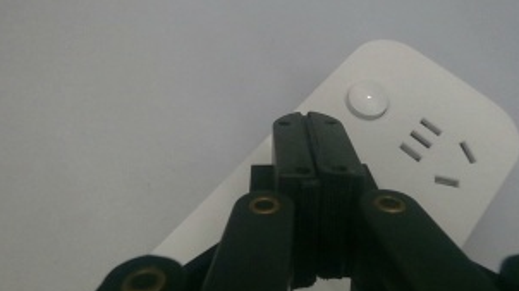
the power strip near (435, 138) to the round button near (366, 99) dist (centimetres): 3
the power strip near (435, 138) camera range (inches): 5
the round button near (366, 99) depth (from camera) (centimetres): 13
